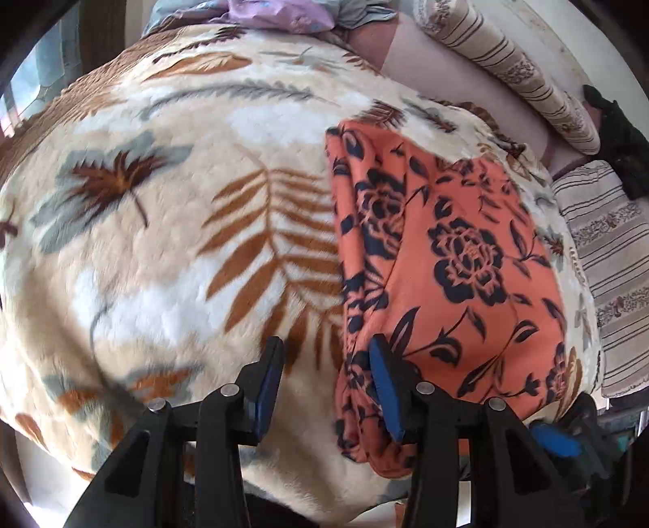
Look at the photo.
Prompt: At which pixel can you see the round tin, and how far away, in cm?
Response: Round tin not found.

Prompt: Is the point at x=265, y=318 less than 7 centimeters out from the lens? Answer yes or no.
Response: No.

